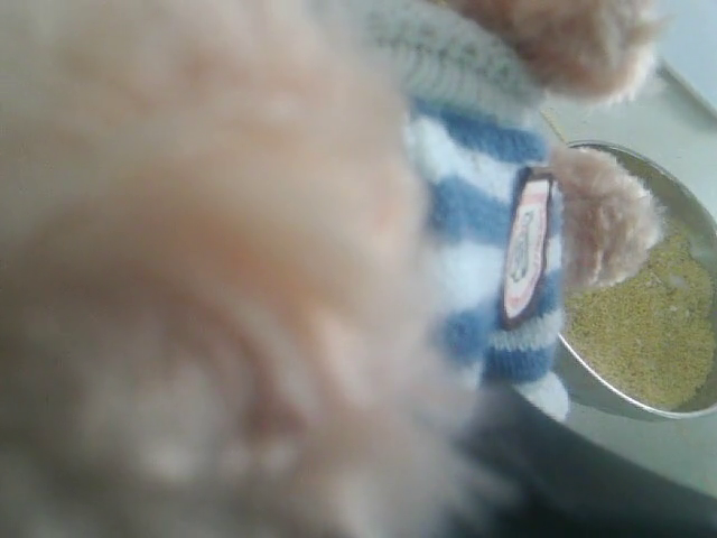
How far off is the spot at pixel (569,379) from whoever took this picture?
~23.5 centimeters
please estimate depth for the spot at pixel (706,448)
~31.0 centimeters
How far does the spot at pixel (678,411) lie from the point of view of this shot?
~24.7 centimeters
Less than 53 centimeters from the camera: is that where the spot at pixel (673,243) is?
Yep
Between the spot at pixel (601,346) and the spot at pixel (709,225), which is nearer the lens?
The spot at pixel (601,346)
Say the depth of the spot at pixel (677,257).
~29.5 centimeters
